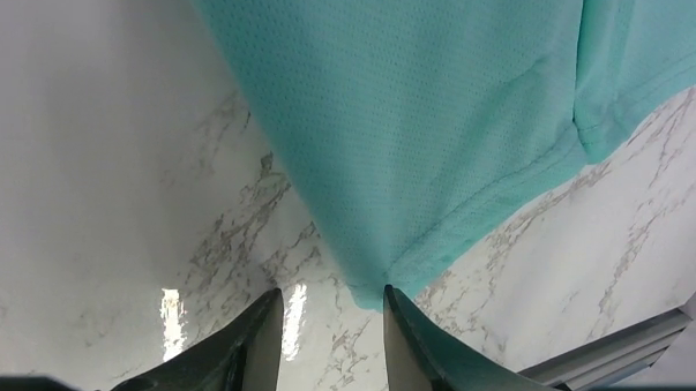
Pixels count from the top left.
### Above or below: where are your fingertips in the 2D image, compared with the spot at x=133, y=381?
above

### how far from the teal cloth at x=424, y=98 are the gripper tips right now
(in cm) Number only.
6.9

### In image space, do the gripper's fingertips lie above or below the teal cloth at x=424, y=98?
below

